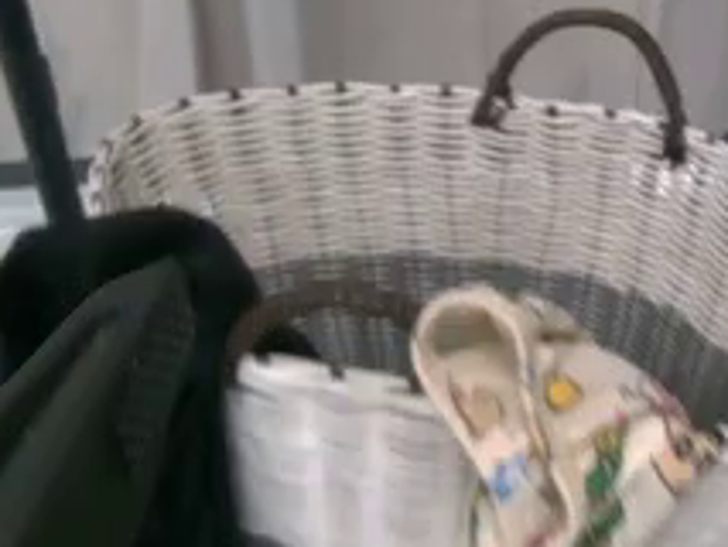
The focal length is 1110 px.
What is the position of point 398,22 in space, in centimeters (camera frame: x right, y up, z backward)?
(4.8, 31.6, -141.8)

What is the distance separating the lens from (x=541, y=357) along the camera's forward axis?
47.7 centimetres

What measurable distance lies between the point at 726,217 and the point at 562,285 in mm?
161

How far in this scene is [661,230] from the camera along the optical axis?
75.8cm

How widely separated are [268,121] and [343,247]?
11.8cm

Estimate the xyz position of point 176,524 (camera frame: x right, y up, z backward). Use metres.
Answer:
(-0.091, -0.125, -0.564)

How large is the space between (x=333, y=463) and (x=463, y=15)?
0.972 meters

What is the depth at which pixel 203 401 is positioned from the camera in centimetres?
54.4

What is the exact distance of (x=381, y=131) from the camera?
0.797 m

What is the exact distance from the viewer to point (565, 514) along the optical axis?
49.0cm

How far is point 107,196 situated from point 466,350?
307mm

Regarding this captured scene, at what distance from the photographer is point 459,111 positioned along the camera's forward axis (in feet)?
2.534

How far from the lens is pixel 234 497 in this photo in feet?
1.931

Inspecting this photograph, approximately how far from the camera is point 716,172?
70.0 cm

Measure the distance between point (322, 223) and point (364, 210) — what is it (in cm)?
3.3

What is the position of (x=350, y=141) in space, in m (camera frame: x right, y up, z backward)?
(-0.007, 0.094, -0.806)

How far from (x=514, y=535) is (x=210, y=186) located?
0.411m

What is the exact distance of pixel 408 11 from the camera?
1415 millimetres
